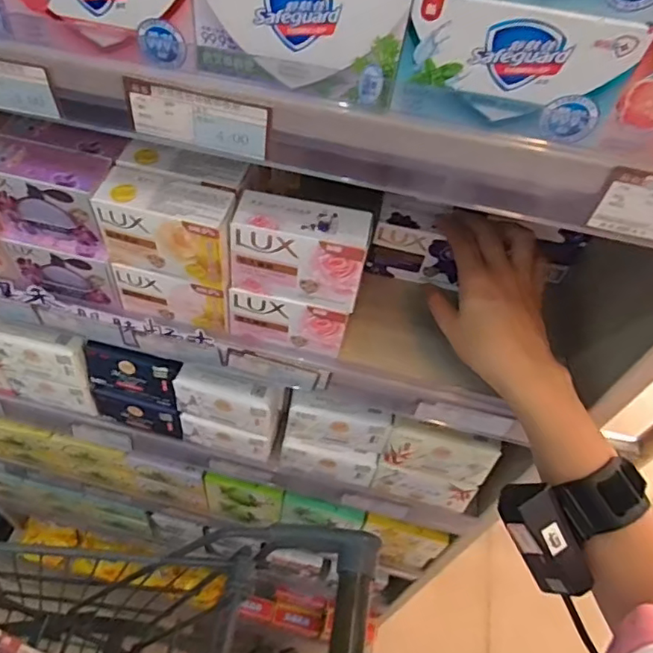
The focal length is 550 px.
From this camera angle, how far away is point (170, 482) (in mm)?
749

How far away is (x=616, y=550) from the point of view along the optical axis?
381 millimetres

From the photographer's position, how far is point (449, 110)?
0.265 meters

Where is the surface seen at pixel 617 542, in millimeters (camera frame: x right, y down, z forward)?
(187, 138, 379)

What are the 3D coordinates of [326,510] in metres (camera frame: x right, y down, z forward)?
(-0.004, 0.233, 0.723)

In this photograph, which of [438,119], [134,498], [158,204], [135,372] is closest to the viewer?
[438,119]

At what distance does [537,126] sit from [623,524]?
259 millimetres

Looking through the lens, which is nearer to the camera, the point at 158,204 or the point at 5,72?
the point at 5,72

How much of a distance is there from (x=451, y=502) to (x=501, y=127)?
445 millimetres

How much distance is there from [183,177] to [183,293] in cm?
9.0

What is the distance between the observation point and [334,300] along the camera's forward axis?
39.1cm

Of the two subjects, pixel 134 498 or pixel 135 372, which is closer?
pixel 135 372

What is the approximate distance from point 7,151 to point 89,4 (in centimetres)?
16.2

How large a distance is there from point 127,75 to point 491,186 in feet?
0.654

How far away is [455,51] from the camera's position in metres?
0.242

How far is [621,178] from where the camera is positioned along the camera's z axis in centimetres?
27.1

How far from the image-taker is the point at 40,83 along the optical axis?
0.928 ft

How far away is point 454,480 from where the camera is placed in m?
0.576

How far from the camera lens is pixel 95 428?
637 mm

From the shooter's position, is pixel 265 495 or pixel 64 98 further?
pixel 265 495

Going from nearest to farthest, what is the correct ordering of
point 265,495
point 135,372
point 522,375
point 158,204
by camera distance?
point 158,204 → point 522,375 → point 135,372 → point 265,495

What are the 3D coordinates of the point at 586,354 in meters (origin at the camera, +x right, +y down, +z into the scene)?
(0.207, 0.020, 0.461)

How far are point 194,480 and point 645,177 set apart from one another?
0.625 m
